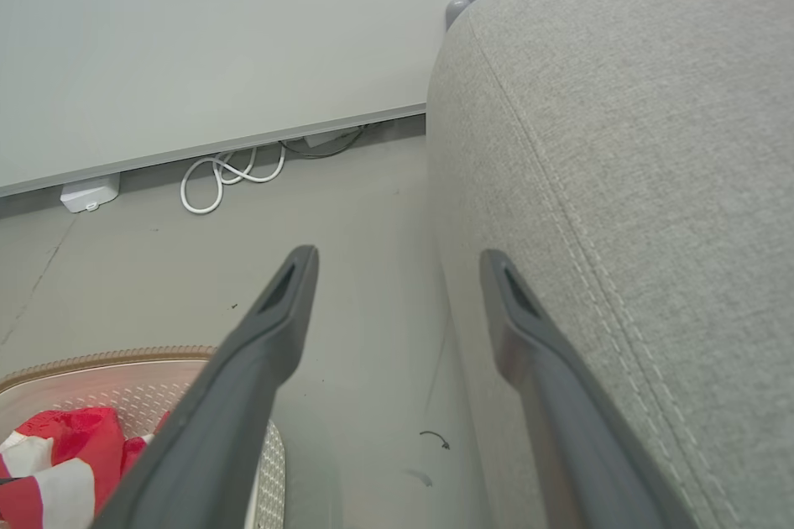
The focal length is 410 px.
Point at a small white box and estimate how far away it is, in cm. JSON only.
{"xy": [88, 194], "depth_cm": 74.5}
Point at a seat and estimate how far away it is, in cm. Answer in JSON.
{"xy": [708, 191], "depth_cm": 14.9}
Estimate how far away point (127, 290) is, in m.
0.615
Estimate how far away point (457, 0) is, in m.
0.598
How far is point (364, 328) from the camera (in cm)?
52.5
